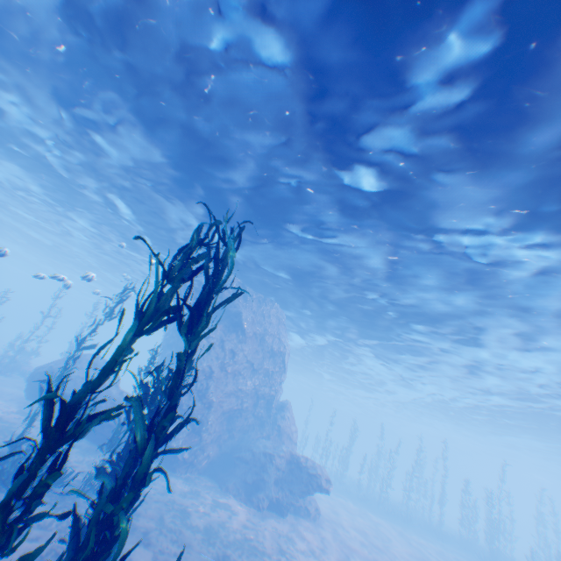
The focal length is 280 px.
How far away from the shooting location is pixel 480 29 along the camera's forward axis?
5.64 m

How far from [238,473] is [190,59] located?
2015 cm

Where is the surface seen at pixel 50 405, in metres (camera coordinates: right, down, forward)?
(-2.79, 1.52, 3.40)

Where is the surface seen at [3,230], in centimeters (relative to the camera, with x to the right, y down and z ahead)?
(-3605, -657, 3656)

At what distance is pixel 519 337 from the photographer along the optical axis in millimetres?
15070

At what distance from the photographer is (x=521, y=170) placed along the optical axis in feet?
25.2

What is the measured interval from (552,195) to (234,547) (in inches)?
622

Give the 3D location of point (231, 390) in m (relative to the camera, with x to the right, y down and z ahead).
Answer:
(-3.29, 7.43, 18.95)

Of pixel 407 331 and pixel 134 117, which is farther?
pixel 407 331

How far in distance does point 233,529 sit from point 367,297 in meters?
13.1

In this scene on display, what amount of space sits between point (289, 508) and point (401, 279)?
14.2m

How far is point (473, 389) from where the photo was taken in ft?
83.4

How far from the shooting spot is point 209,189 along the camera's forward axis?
13.4m

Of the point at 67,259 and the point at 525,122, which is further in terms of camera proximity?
the point at 67,259

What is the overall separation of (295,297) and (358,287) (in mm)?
5949

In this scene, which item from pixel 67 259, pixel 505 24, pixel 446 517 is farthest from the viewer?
pixel 446 517

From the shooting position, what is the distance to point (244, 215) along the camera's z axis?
14.3 meters

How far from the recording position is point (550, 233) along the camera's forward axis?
9062 mm

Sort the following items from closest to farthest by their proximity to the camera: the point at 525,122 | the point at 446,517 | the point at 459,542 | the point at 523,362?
the point at 525,122
the point at 523,362
the point at 459,542
the point at 446,517

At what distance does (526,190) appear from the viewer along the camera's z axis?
26.7 ft

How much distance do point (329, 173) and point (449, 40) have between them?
471cm

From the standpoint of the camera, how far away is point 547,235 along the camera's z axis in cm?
915

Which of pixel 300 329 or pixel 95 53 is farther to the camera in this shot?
pixel 300 329
